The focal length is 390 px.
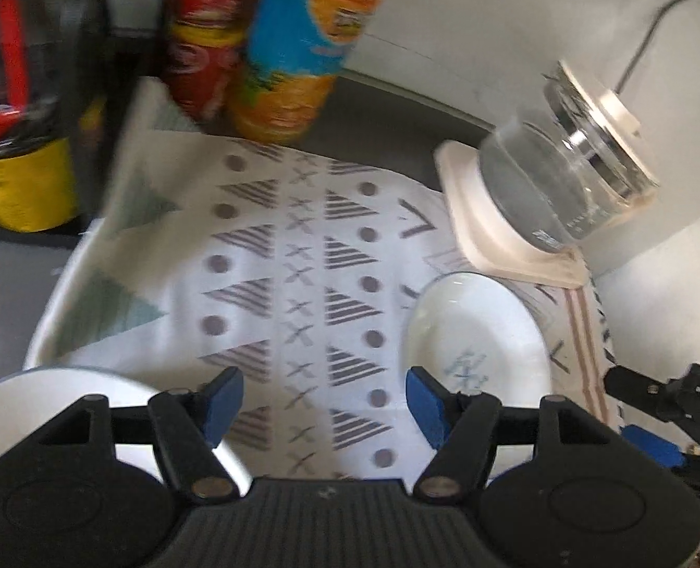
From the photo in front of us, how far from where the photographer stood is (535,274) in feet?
1.25

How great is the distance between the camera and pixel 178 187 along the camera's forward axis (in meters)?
0.27

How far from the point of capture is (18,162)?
5.47 inches

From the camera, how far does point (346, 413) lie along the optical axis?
0.851ft

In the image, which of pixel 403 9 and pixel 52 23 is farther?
pixel 403 9

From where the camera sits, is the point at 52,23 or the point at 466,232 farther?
the point at 466,232

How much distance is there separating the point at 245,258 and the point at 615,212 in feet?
1.07

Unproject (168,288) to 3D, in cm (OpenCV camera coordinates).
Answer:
(-12.2, 0.3, 24.1)

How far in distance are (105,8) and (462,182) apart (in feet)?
1.18

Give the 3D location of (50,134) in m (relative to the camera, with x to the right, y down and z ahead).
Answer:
(-0.151, -0.077, 0.143)

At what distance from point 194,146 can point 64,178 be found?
12.9 centimetres

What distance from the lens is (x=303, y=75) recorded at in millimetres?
255

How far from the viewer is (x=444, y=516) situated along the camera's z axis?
5.2 centimetres

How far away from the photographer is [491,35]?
31.1cm

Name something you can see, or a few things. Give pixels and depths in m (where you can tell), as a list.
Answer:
- orange drink bottle [308, 39]: 0.225 m
- patterned cloth [298, 273]: 0.287 m
- white dish [85, 387]

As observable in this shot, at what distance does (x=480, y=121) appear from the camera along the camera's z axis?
42.5 cm

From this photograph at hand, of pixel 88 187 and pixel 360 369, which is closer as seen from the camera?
pixel 88 187

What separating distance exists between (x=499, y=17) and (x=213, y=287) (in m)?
0.36
